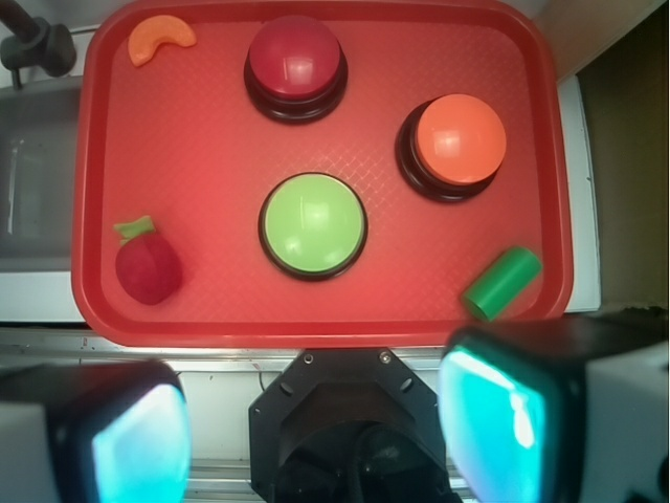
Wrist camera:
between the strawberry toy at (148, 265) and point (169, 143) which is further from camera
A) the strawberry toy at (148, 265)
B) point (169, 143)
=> B
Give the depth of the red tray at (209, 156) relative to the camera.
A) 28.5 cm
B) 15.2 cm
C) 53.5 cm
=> A
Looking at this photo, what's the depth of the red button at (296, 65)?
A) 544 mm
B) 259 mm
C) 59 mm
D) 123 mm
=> B
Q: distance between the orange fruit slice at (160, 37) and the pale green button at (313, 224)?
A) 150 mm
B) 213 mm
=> B
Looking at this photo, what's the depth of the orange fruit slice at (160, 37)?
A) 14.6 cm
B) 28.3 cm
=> B
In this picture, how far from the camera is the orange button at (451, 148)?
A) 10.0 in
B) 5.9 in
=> A
